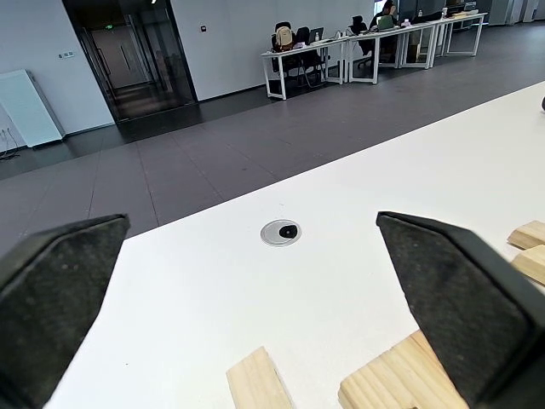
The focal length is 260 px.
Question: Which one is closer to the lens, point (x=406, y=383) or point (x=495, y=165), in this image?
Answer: point (x=406, y=383)

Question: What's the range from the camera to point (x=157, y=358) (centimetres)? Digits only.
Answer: 24.4

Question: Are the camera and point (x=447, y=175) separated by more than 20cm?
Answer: yes

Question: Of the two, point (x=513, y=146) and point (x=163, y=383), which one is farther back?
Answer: point (x=513, y=146)

